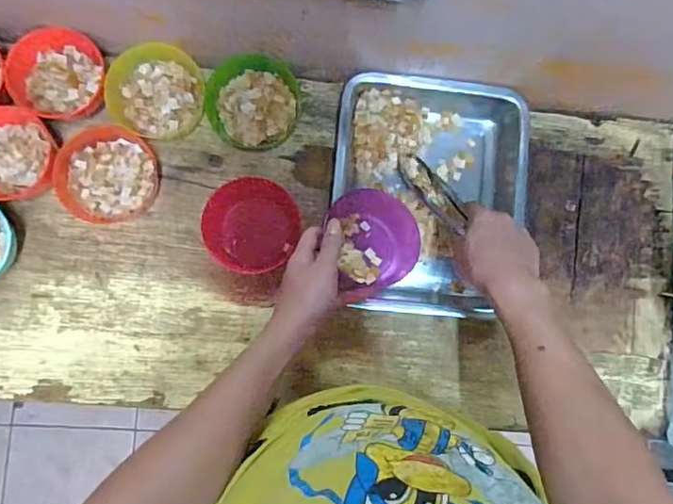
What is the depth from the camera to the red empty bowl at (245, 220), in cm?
66.2
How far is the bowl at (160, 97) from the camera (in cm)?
67.4
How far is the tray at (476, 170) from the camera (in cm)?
69.4
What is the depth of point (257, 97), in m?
0.665
